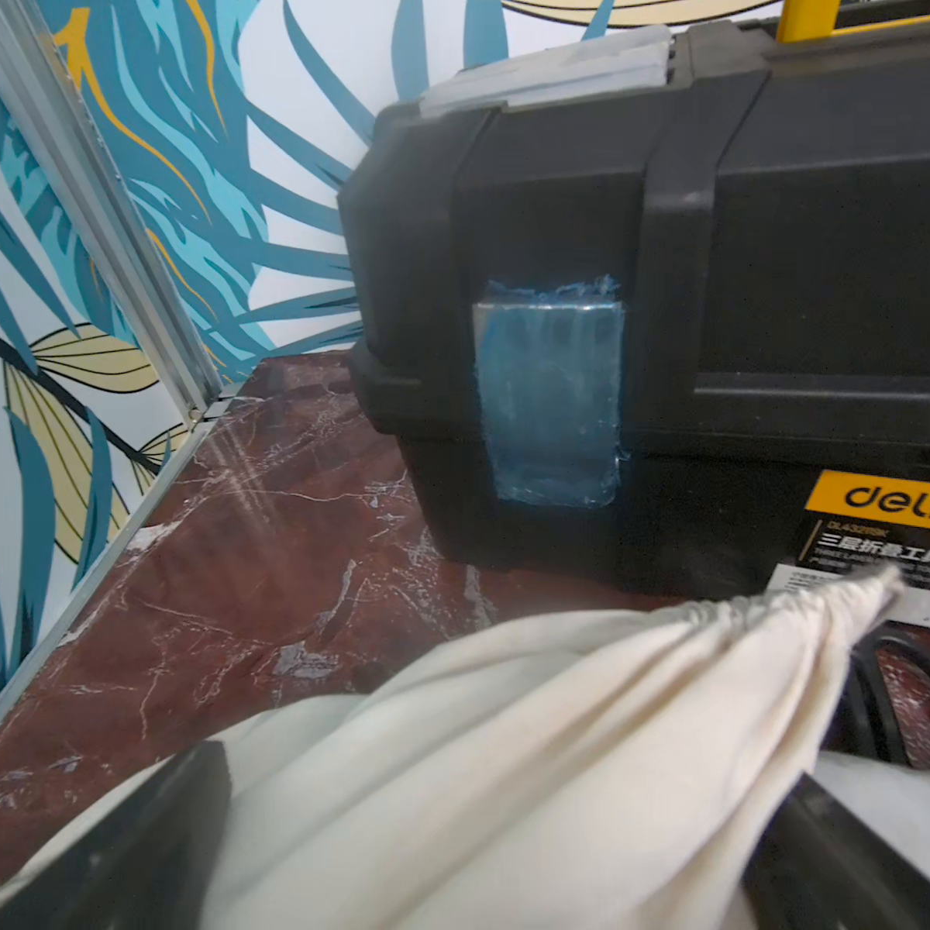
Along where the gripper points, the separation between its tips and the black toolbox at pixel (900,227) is 73 millimeters.
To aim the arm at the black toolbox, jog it 102 millimeters to the right and 79 millimeters up.
